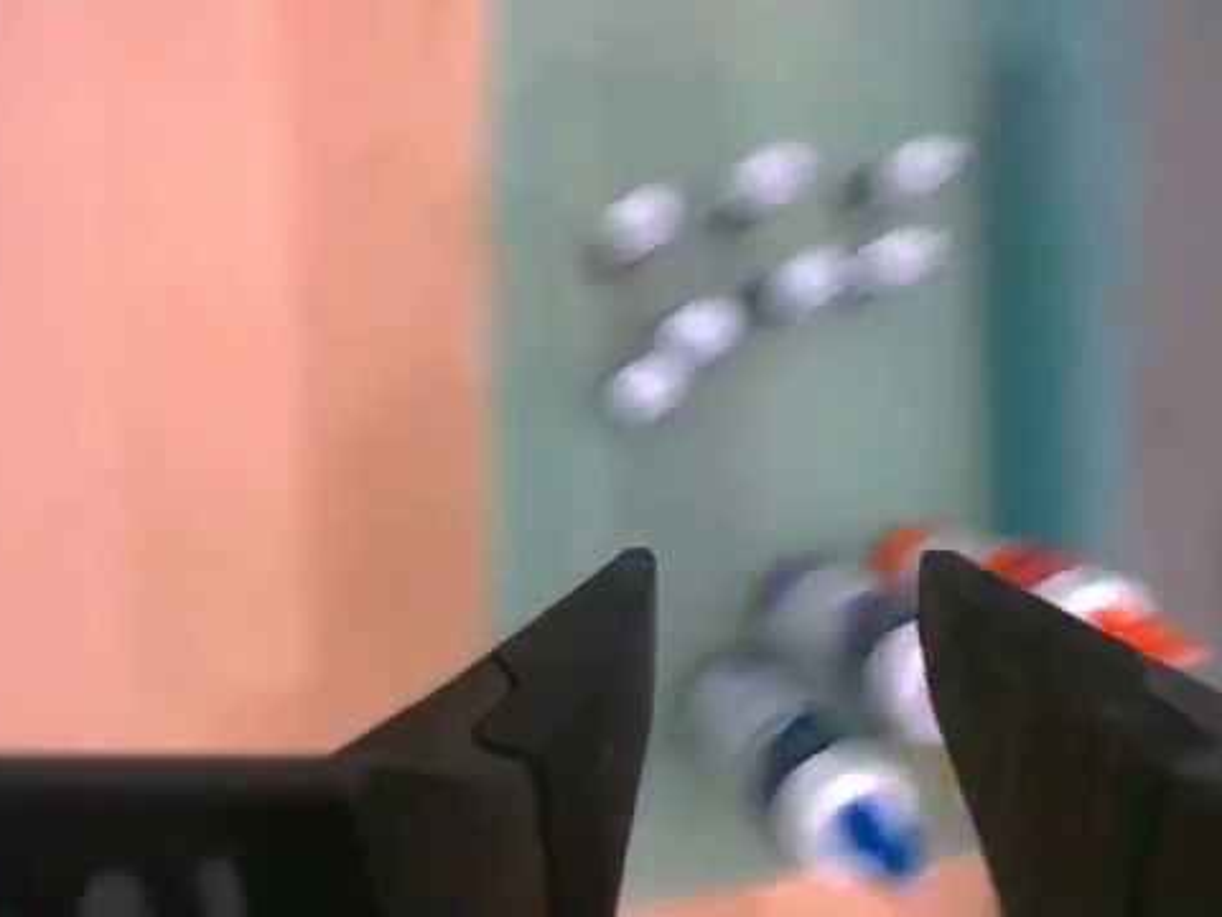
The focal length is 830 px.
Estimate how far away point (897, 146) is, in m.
0.30
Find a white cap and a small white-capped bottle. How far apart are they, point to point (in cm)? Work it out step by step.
White cap: at (640, 225), depth ≈ 23.0 cm
Small white-capped bottle: at (828, 790), depth ≈ 19.5 cm
Difference across the image ≈ 15.1 cm
Depth difference = 23.0 - 19.5 = 3.5 cm
Total distance = √(difference across the image² + depth difference²) = √(15.1² + 3.5²) = 15.5 cm
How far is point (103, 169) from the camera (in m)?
0.23
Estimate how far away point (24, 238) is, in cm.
22.2
